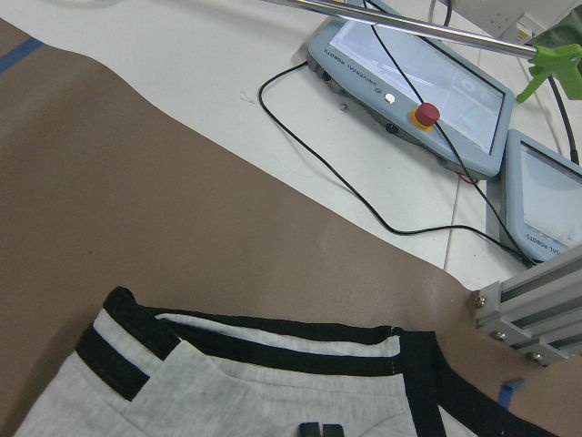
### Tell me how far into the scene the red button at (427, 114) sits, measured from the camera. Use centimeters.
52.1 centimeters.

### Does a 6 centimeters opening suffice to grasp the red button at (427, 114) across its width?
Yes.

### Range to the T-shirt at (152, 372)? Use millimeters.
197 millimeters.

